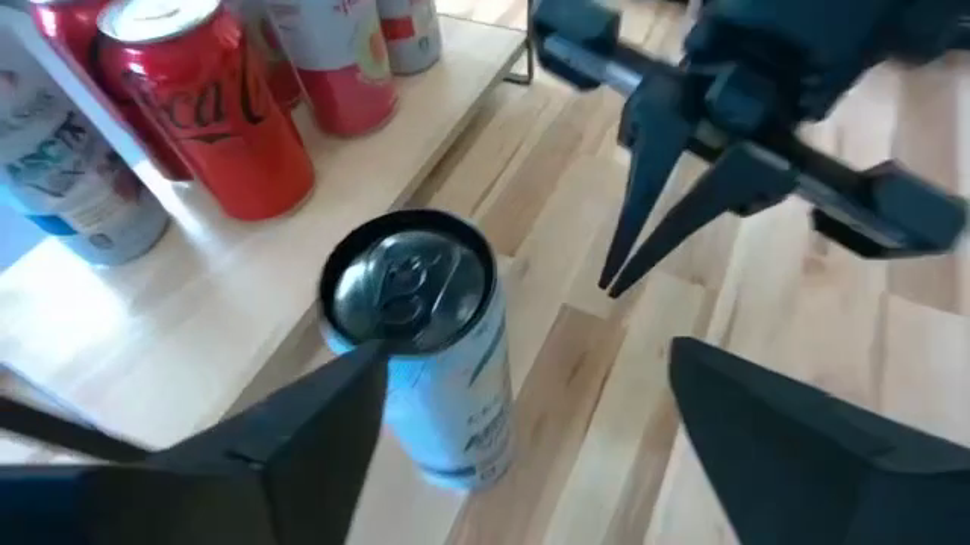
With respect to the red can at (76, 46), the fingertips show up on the right side of the frame.
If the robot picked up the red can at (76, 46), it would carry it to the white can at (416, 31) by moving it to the right in the frame.
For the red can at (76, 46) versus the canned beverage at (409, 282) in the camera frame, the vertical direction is up.
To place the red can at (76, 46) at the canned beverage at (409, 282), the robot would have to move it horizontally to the right in the image.
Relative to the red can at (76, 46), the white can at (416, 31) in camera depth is farther.
